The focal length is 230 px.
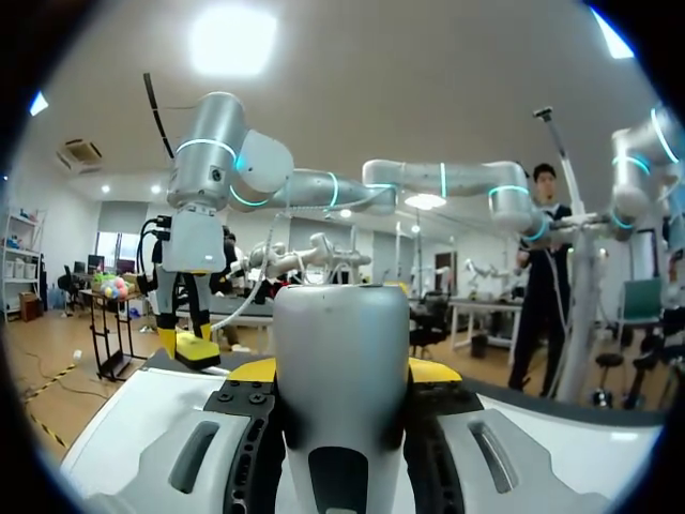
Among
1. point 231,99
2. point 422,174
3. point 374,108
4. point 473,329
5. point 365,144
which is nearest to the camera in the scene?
point 231,99

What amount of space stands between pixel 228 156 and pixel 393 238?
5121 mm

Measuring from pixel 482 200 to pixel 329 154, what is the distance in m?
2.92

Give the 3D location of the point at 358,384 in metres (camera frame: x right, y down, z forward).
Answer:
(0.003, 0.039, 0.067)

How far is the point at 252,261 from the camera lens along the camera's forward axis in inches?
53.74

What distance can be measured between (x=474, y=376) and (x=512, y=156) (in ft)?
9.06

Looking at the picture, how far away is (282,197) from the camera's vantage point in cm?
45.7

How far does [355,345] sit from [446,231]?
549.9 cm

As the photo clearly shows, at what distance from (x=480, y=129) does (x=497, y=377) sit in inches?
106.11

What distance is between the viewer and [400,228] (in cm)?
493.6

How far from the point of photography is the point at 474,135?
200.5 centimetres

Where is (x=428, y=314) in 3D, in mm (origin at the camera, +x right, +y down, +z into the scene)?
(844, 517, 2224)

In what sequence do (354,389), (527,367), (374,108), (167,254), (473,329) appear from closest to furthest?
(354,389)
(167,254)
(527,367)
(374,108)
(473,329)

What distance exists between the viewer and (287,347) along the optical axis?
0.242 feet

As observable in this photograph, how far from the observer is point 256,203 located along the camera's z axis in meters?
0.41

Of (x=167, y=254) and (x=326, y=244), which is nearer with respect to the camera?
(x=167, y=254)

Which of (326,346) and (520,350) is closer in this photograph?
(326,346)

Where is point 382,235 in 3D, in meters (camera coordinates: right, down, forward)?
(0.805, -0.683, 5.160)

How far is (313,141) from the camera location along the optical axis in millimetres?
2489

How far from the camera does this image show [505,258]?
3.28 meters

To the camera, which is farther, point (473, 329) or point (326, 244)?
point (473, 329)

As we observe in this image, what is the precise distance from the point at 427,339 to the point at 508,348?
1784 mm

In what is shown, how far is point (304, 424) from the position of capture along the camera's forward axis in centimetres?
6.8
